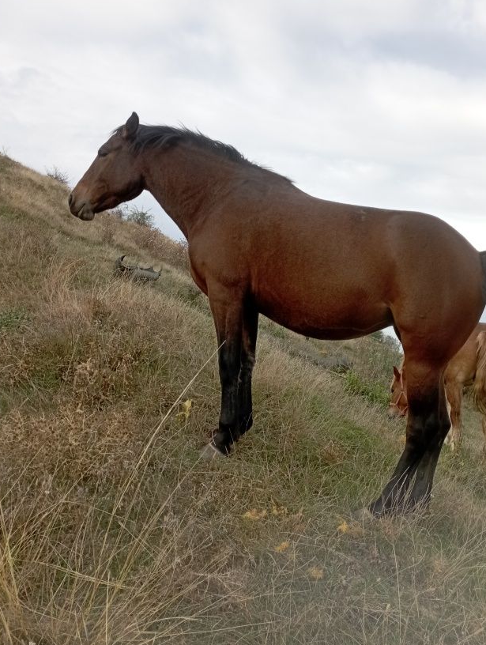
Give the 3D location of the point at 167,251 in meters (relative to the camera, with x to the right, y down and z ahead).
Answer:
(-2.47, -2.34, 17.19)

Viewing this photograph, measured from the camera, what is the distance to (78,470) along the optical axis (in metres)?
3.06

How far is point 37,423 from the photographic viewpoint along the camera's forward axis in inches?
127

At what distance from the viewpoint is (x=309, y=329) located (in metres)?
3.67

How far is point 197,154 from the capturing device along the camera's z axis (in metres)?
4.24

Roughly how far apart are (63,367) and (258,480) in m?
2.12

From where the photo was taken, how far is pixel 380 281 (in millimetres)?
3315

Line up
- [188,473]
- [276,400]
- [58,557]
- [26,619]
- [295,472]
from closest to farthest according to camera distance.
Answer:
[26,619] → [58,557] → [188,473] → [295,472] → [276,400]

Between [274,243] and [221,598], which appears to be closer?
[221,598]

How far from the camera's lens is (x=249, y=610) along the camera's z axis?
7.87 ft

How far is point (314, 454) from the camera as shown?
424 centimetres

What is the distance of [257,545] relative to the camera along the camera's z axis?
9.46 feet

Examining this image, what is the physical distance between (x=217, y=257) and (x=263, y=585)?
84.9 inches

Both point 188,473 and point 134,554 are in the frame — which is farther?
point 188,473

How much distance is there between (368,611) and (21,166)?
76.8ft

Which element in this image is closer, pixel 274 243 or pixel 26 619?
pixel 26 619

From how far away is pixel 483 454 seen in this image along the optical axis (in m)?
8.07

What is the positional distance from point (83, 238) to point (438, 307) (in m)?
11.9

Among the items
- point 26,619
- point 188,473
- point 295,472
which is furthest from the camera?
point 295,472

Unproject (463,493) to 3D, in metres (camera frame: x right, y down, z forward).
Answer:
(2.09, 1.62, 4.82)

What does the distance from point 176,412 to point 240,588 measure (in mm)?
2000

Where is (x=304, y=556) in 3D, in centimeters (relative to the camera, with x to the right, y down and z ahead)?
(34, 130, 287)

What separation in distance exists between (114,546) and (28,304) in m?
4.17
